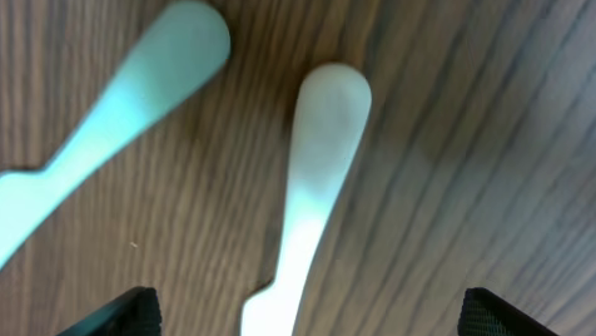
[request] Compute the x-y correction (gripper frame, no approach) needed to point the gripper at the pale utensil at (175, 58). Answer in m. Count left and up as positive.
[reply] (+0.039, +0.048)
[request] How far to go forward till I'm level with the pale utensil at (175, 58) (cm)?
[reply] 5.5
